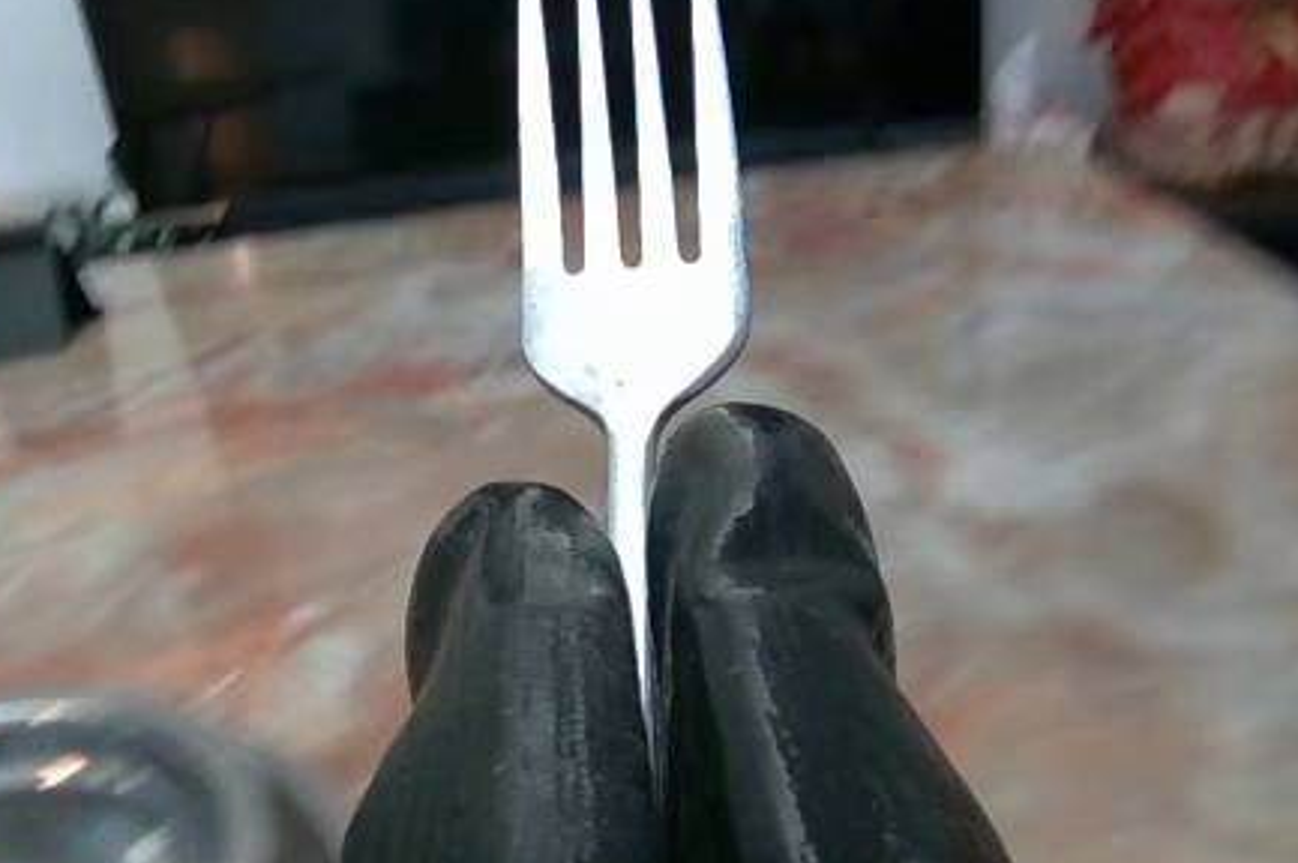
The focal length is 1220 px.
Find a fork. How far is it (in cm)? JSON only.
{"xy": [628, 340], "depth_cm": 11.5}
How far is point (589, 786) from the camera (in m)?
0.06
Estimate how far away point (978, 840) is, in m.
0.06
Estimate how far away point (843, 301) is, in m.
0.59
